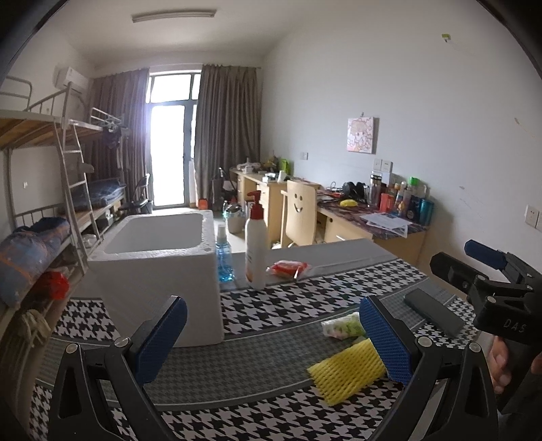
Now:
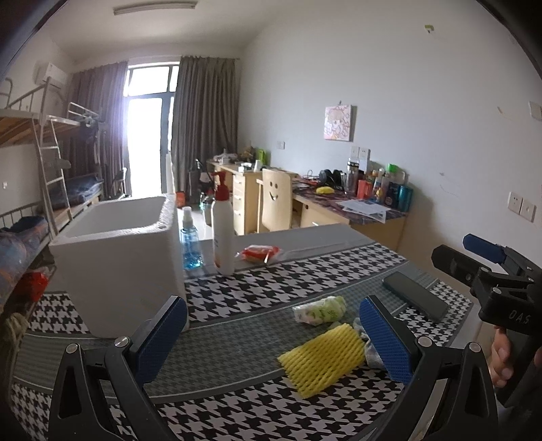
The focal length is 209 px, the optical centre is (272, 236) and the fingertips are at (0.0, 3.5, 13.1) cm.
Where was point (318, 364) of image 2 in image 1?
[344, 375]
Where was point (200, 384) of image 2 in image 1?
[235, 392]
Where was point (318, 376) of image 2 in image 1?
[343, 386]
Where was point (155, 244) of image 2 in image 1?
[200, 265]
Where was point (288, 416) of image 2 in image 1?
[315, 421]
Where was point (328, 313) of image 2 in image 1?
[353, 329]
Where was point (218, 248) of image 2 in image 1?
[251, 263]
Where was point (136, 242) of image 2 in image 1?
[180, 262]
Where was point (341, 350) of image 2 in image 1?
[365, 362]
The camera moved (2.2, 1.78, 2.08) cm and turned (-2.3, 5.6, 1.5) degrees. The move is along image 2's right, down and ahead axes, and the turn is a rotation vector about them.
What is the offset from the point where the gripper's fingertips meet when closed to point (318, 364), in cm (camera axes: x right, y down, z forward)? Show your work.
In image 1: (344, 375)
Lens distortion: too large to triangulate
Estimated depth ≈ 21.4 cm
Right of the camera ≈ 5.6 cm
Down from the camera ≈ 15.5 cm
From the fingertips = (right, down, depth) − fingertips = (5.6, 15.5, 21.4) − (0.0, 3.5, 13.1) = (5.6, 12.0, 8.3) cm
If I closed now, would that point be between the fingertips? no
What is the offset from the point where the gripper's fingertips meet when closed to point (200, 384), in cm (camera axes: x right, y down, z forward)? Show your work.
In image 1: (235, 392)
Lens distortion: too large to triangulate
Estimated depth ≈ 19.0 cm
Right of the camera ≈ -8.5 cm
Down from the camera ≈ 17.4 cm
From the fingertips = (right, down, depth) − fingertips = (-8.5, 17.4, 19.0) − (0.0, 3.5, 13.1) = (-8.5, 13.9, 5.9) cm
If I closed now, would that point be between the fingertips? no
